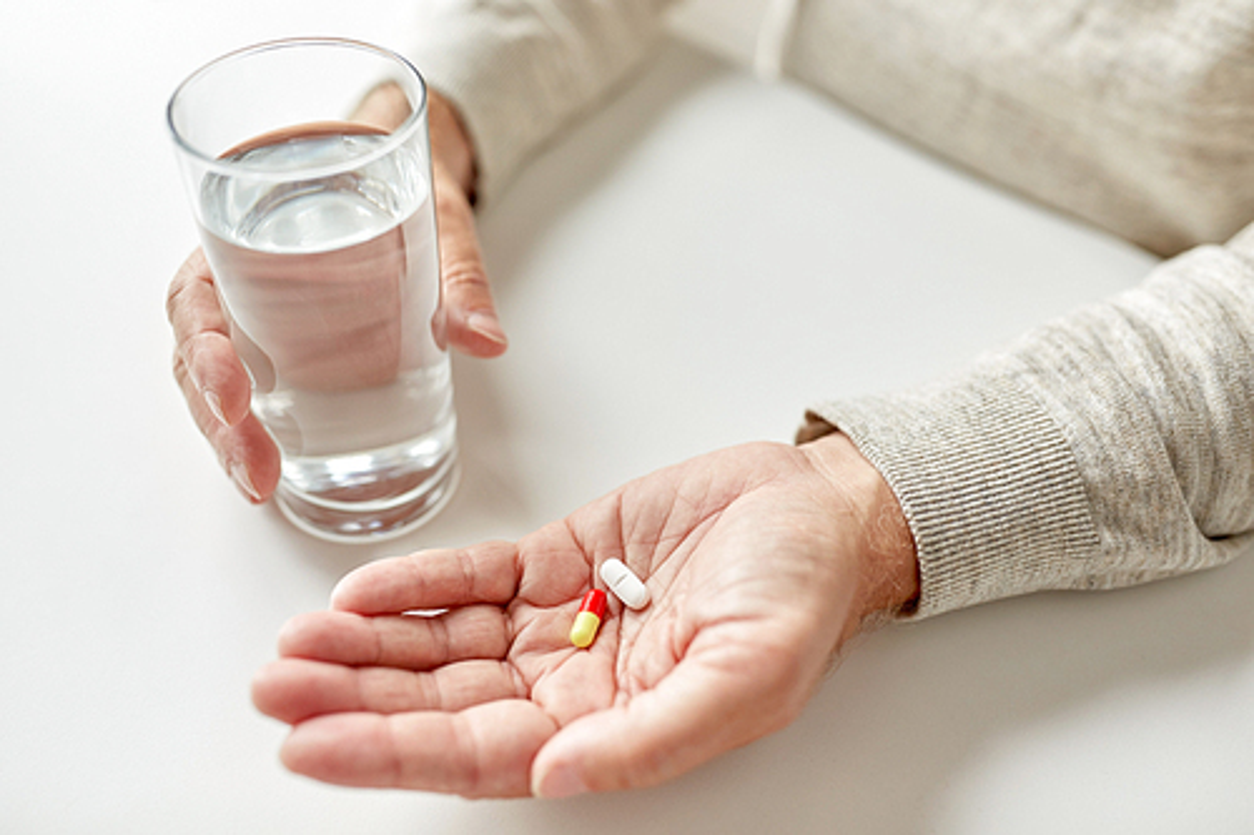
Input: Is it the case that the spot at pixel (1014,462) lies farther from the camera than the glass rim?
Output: Yes.
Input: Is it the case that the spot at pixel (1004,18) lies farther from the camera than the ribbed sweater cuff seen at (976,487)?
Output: Yes.
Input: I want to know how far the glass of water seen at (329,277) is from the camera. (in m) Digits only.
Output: 0.426
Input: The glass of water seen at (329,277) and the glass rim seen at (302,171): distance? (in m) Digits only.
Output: 0.040
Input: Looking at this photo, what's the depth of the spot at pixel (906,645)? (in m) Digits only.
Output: 0.468
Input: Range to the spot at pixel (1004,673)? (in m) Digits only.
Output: 0.460
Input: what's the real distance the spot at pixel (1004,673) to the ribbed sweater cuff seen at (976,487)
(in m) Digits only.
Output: 0.056
